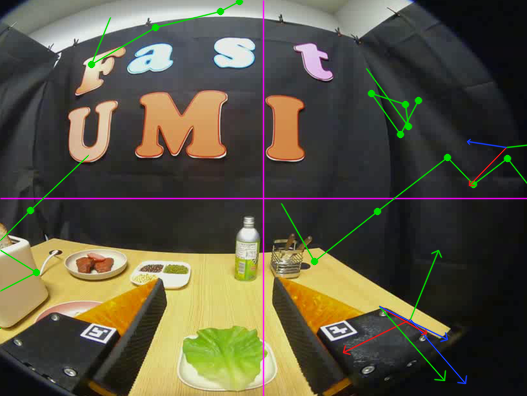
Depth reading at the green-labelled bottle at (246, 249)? approximately 53 centimetres
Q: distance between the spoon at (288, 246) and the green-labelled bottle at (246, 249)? approximately 11 centimetres
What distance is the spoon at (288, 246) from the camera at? approximately 52 centimetres
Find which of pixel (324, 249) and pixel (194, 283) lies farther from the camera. pixel (324, 249)
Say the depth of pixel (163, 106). approximately 72 centimetres
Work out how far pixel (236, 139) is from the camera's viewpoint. approximately 79 centimetres
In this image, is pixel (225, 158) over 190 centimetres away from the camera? no
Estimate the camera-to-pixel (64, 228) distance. approximately 75 centimetres
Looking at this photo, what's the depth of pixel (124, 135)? approximately 72 centimetres
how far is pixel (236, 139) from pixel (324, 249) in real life approximately 65 centimetres
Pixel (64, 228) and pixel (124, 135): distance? approximately 70 centimetres
